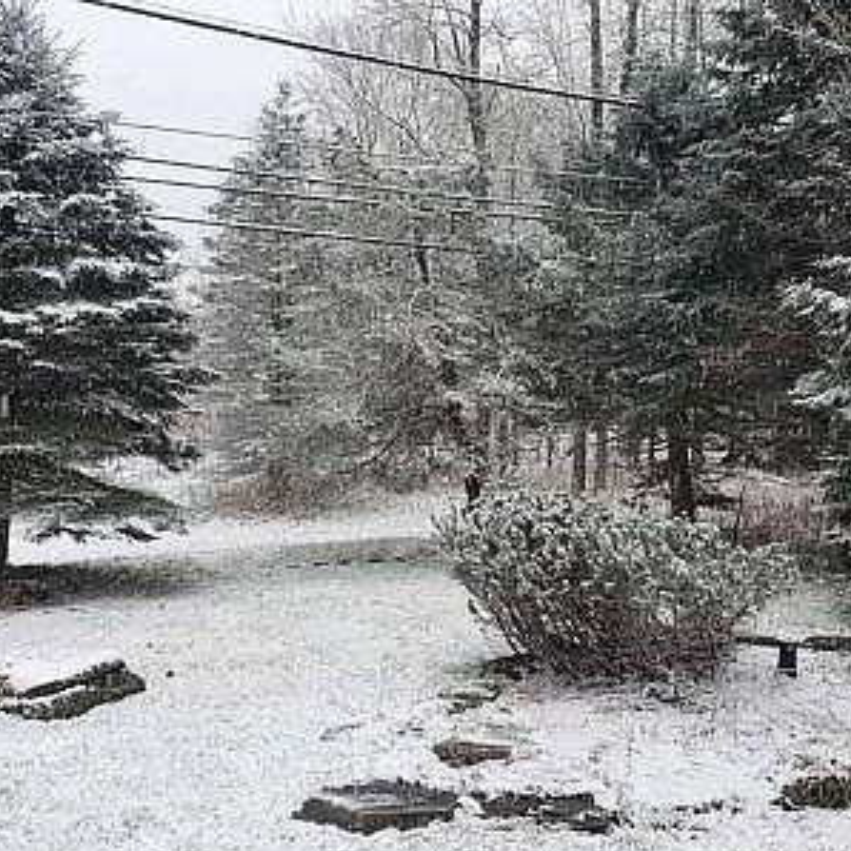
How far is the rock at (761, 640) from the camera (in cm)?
890.6
